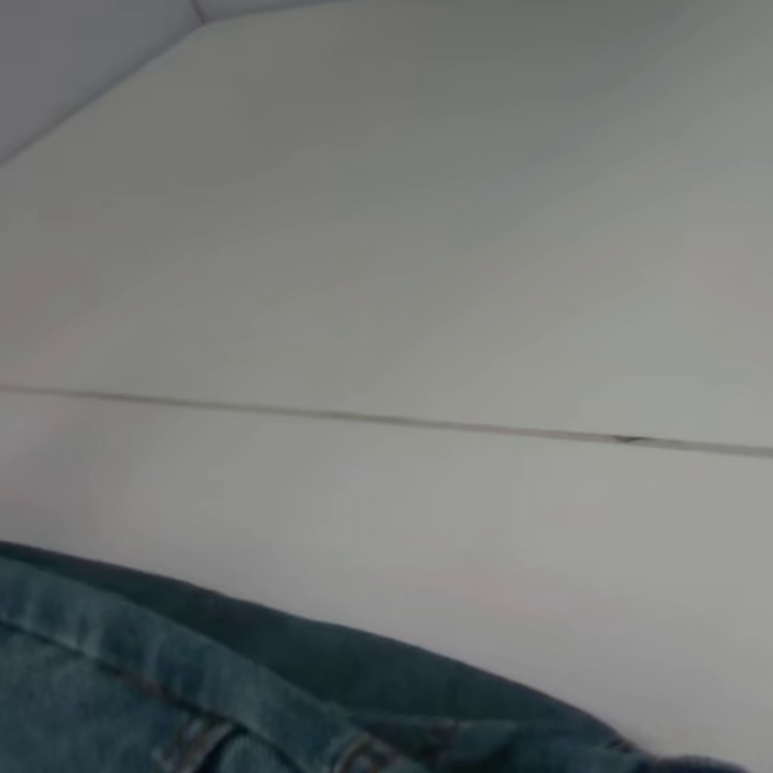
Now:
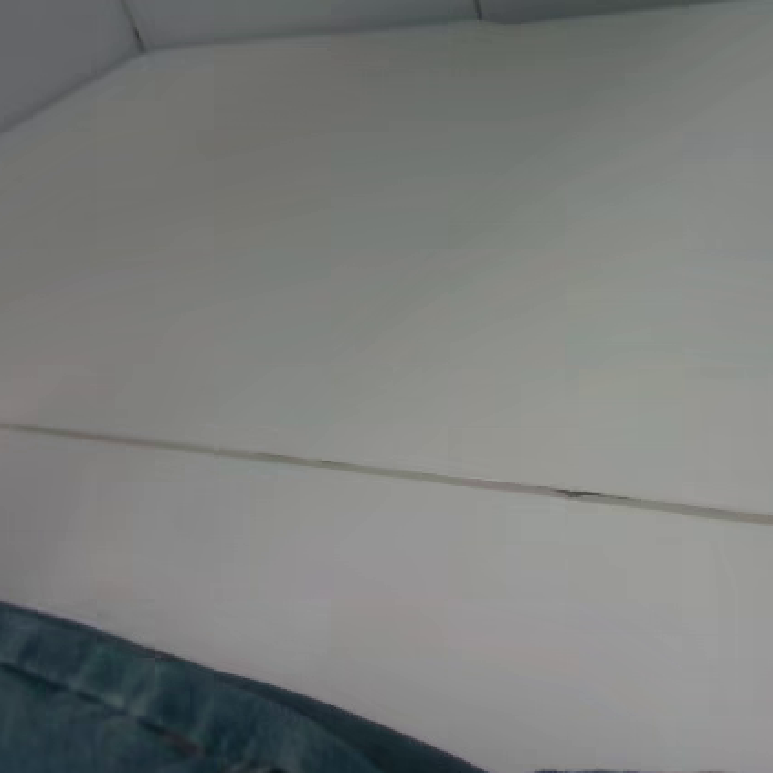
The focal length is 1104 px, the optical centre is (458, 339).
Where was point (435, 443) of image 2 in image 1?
[486, 394]
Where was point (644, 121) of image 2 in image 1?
[692, 65]
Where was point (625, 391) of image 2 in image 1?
[668, 338]
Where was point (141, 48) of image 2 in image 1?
[201, 19]
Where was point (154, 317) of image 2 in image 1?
[220, 283]
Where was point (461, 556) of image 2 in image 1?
[510, 500]
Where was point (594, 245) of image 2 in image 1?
[640, 194]
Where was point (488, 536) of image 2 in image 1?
[536, 481]
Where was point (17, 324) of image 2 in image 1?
[94, 295]
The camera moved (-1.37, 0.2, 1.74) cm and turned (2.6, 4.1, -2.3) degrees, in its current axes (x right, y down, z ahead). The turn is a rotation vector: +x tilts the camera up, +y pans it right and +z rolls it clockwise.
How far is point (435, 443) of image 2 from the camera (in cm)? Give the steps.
In image 1: (486, 394)
Lens distortion: small
With the camera's turn undone = (486, 394) rotated by (-2.6, -4.1, 2.3) degrees = (404, 444)
Shift in x = 404 - 435 = -31 px
Pixels from centre = 404 - 458 = -54 px
Depth = (focal length * move right - pixels from centre * move ahead) / shift = (1104 * (-1.37) - (-54) * 1.74) / (-31) = (-1512.48 - (-93.96)) / (-31) = -1418.52 / (-31) = 45.8 cm
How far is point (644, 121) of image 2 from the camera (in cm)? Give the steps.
In image 1: (692, 65)
Lens distortion: small
With the camera's turn undone = (692, 65) rotated by (-2.6, -4.1, 2.3) degrees = (618, 129)
Shift in x = 618 - 644 = -26 px
Pixels from centre = 618 - 458 = 160 px
Depth = (focal length * move right - pixels from centre * move ahead) / shift = (1104 * (-1.37) - 160 * 1.74) / (-26) = (-1512.48 - 278.4) / (-26) = -1790.88 / (-26) = 68.9 cm
